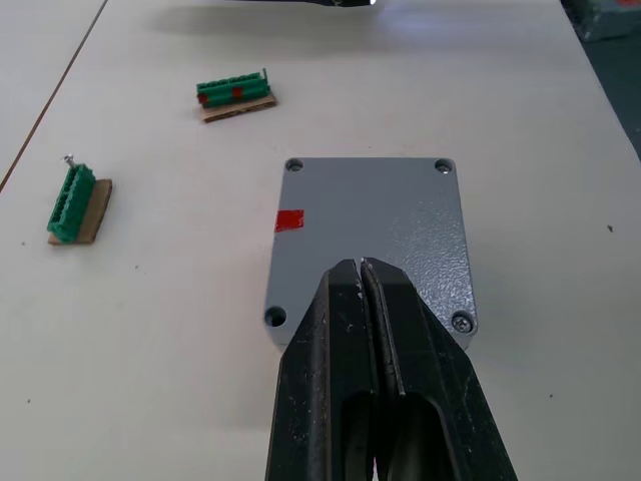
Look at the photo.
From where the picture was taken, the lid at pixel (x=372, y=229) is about 137 millimeters away.
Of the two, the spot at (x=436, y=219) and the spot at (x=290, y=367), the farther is the spot at (x=436, y=219).
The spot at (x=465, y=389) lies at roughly 60 millimeters from the camera.
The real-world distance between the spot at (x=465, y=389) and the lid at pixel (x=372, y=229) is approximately 82 millimeters.
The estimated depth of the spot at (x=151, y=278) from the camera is 207 millimeters.
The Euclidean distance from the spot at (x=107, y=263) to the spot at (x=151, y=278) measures 29 millimeters.
